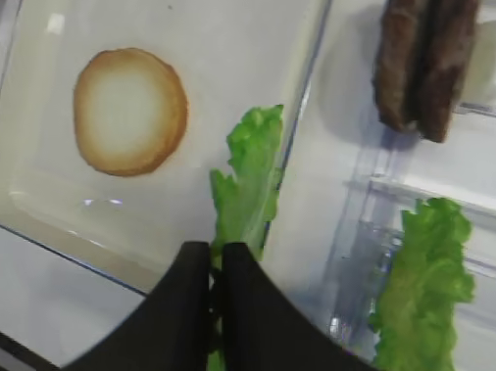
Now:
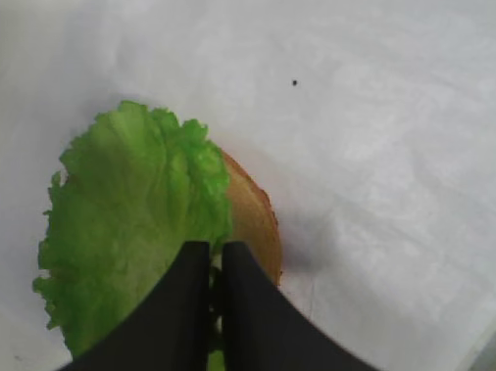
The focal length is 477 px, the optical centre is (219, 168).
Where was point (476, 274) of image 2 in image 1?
[279, 66]
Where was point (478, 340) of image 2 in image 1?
[289, 99]
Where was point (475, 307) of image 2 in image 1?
[283, 83]
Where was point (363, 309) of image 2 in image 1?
[232, 107]
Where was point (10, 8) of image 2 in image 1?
[37, 19]
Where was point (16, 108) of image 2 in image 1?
[50, 71]
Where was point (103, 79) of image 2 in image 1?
[87, 40]
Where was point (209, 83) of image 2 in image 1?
[136, 22]
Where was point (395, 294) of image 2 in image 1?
[244, 92]
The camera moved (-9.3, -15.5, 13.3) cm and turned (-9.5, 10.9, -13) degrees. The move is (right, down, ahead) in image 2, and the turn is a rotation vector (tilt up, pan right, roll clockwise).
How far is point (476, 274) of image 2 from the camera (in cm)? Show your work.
In image 1: (279, 66)
Lens distortion: small
Corrected for the turn = (279, 66) rotated by (9.5, -10.9, 13) degrees = (221, -12)
Parallax in y = -12 - 274 = -286 px
Pixels from centre = -12 - 168 = -180 px
Depth = (focal length * move down - pixels from centre * move ahead) / parallax = (477 * (-15.5) - (-180) * 13.3) / (-286) = (-7393.5 - (-2394)) / (-286) = -4999.5 / (-286) = 17.5 cm
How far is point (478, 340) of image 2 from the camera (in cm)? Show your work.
In image 1: (289, 99)
Lens distortion: small
Corrected for the turn = (289, 99) rotated by (9.5, -10.9, 13) degrees = (222, 25)
Parallax in y = 25 - 340 = -315 px
Pixels from centre = 25 - 168 = -143 px
Depth = (focal length * move down - pixels from centre * move ahead) / parallax = (477 * (-15.5) - (-143) * 13.3) / (-315) = (-7393.5 - (-1901.9)) / (-315) = -5491.6 / (-315) = 17.4 cm
